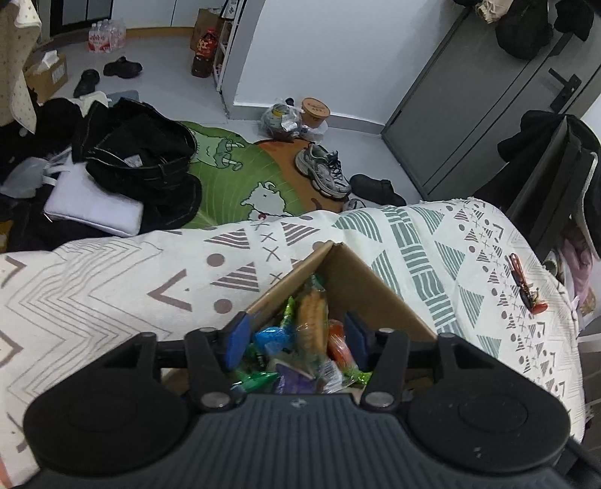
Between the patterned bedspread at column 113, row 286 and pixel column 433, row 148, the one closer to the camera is the patterned bedspread at column 113, row 286.
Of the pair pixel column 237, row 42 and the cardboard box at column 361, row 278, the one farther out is pixel column 237, row 42.
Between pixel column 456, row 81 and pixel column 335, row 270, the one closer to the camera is pixel column 335, row 270.
